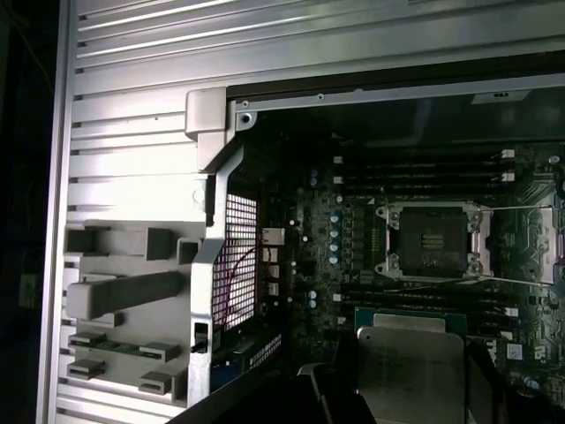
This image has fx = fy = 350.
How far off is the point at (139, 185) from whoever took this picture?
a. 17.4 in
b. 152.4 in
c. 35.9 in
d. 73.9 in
a

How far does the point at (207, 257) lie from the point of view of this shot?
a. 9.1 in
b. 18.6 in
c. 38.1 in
a

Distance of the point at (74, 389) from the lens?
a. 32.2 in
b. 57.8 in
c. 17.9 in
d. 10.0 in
c

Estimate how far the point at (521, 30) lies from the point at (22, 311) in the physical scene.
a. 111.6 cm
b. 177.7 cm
b

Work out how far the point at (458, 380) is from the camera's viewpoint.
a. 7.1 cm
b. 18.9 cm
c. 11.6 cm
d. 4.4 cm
c

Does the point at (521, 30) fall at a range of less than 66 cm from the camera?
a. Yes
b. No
a

